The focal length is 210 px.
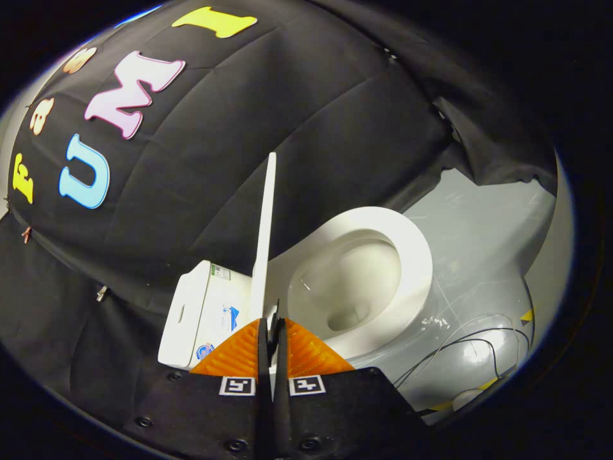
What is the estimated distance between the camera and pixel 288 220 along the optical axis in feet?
2.545

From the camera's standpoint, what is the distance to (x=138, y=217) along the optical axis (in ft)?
1.996

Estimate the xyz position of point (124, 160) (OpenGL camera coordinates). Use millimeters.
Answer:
(-597, 290, -471)

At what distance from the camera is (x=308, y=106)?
53.5 centimetres

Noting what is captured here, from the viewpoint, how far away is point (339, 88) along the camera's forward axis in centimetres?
50.6

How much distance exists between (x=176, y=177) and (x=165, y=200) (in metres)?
0.113

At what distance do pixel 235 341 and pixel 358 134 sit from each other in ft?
2.362

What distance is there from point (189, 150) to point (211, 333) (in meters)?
0.602

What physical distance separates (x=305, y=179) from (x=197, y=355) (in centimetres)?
66.3

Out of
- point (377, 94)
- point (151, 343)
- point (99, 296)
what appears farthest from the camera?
point (151, 343)

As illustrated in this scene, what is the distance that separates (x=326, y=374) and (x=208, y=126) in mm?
679

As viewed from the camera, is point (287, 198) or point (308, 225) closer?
point (287, 198)

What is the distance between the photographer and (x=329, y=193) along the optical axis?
2.436 feet

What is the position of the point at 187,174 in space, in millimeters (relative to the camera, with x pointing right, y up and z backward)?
(-378, 213, -579)

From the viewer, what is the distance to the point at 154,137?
467 mm

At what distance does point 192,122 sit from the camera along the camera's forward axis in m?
0.482

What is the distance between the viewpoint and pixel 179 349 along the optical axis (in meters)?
0.339

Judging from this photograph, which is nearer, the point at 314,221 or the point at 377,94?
the point at 377,94

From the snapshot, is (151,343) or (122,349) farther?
(151,343)

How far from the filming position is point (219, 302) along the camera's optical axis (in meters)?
0.467

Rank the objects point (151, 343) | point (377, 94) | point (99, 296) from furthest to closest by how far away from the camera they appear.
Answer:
point (151, 343) > point (99, 296) > point (377, 94)

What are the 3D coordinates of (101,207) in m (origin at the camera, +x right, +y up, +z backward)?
(-0.798, 0.121, -0.527)

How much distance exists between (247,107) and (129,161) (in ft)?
1.469
